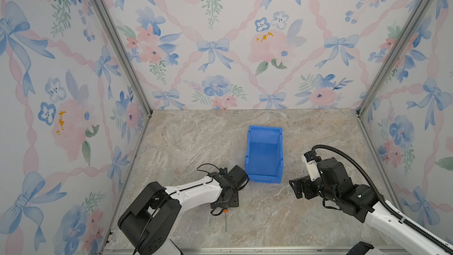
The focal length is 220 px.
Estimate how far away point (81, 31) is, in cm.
76.2
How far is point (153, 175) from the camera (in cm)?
98.5
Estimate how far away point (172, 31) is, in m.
0.919
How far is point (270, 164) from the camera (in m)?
1.052
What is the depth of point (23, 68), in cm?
52.6
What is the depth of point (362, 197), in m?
0.551
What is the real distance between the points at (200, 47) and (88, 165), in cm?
63.6
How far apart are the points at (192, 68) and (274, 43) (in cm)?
39.6
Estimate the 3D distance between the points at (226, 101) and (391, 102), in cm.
79.9
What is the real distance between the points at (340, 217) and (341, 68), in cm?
66.7
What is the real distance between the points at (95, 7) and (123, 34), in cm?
13.0
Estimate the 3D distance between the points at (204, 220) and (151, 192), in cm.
43.8
